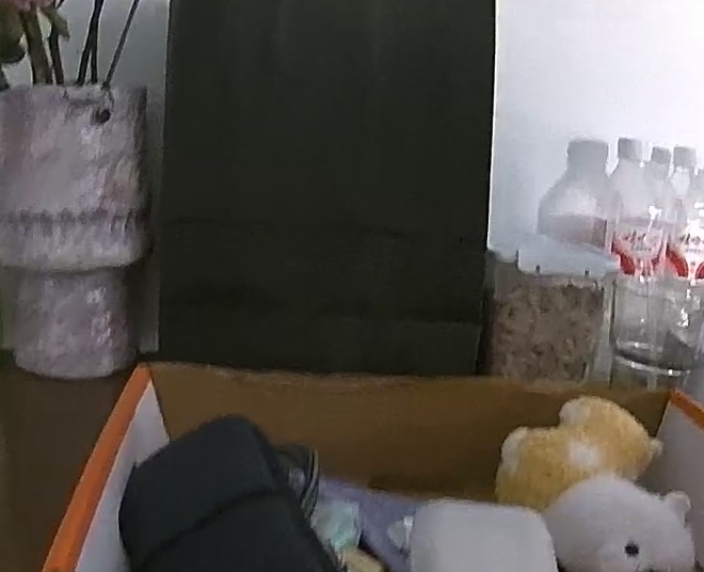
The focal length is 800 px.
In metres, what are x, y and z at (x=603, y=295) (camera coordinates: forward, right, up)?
(0.650, 0.212, -0.001)

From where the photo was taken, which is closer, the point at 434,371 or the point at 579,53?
the point at 434,371

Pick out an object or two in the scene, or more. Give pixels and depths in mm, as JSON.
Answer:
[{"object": "dark pouch", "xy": [216, 510], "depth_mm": 298}, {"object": "white block", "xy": [482, 553], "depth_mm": 317}]

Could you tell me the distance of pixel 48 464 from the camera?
0.466m

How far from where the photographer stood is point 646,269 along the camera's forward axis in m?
0.695

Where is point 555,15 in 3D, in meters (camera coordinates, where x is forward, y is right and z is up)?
(0.709, 0.197, 0.259)

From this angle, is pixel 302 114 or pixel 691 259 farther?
pixel 691 259

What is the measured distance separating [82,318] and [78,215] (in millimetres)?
90

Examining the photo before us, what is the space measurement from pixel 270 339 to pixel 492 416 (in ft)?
0.736

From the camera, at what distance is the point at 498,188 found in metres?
0.742

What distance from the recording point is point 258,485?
30.6 centimetres

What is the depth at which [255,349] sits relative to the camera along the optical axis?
2.072 ft

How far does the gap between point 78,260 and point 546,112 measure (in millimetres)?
442

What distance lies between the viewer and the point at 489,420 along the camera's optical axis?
468mm

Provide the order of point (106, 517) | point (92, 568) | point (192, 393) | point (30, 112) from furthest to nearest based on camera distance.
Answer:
point (30, 112) → point (192, 393) → point (106, 517) → point (92, 568)

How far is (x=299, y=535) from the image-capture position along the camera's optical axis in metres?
0.286

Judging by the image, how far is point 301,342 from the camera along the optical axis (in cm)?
63.3

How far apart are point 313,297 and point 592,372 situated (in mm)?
250
